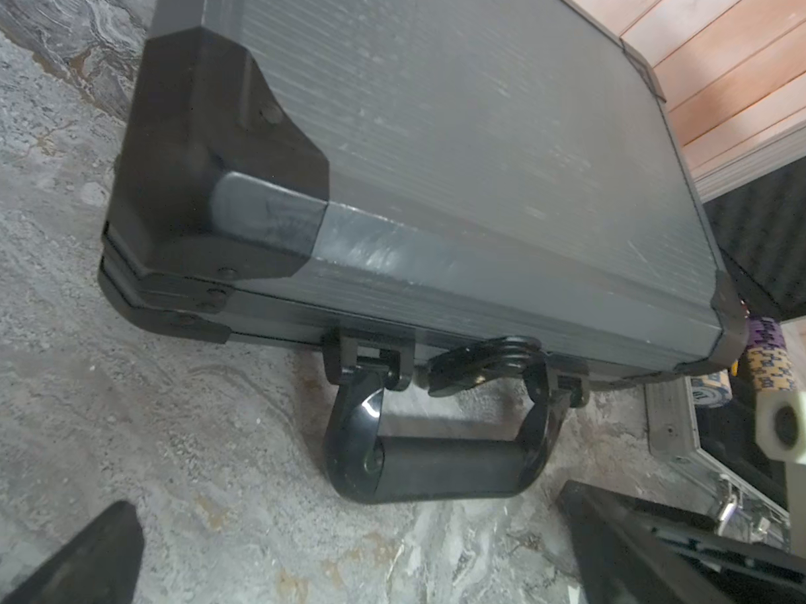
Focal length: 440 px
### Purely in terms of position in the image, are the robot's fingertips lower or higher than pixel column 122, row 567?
Higher

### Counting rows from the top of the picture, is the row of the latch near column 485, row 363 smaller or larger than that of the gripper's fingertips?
Smaller

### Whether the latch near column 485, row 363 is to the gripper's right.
Yep

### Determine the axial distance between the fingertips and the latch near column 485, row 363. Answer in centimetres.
8.4

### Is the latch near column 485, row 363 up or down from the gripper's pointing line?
down

